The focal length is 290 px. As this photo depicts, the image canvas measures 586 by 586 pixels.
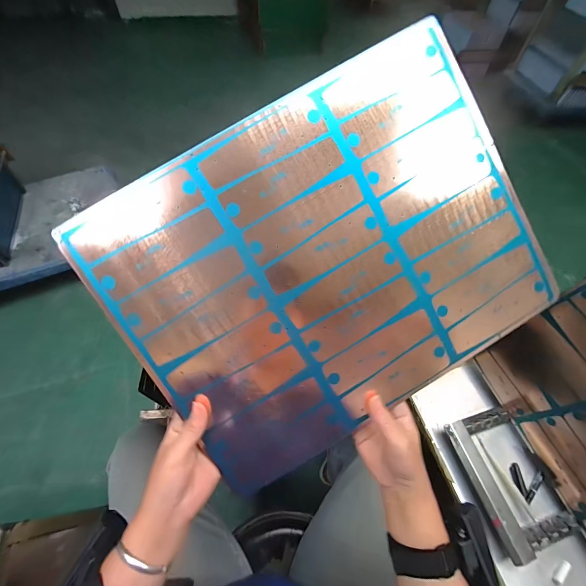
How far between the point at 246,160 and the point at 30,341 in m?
1.250

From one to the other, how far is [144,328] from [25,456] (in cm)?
103.3

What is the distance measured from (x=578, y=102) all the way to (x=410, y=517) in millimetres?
2751

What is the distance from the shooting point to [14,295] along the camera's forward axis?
1149mm

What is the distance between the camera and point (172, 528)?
0.931ft

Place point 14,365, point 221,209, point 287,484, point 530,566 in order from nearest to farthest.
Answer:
point 221,209 → point 530,566 → point 287,484 → point 14,365

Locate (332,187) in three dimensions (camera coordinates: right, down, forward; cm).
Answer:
(4.2, -11.1, 30.3)

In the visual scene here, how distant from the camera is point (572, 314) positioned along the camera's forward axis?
0.443 metres

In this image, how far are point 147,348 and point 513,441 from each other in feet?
2.084

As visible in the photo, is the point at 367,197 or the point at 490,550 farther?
the point at 490,550

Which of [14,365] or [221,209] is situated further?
[14,365]

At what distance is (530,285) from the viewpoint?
1.108ft

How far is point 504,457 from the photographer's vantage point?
1.686 ft

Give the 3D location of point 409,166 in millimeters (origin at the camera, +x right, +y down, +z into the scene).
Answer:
(125, -137, 311)

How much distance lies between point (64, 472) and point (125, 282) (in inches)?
37.86

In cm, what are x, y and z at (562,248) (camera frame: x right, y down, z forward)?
(113.6, -19.0, 121.5)

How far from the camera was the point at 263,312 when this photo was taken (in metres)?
0.306

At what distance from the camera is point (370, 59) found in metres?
0.296

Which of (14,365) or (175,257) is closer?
(175,257)

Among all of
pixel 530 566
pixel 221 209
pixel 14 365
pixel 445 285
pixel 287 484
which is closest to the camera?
pixel 221 209

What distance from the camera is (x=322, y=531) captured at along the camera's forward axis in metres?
0.506

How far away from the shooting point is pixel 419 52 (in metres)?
0.307

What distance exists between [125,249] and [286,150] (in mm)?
191
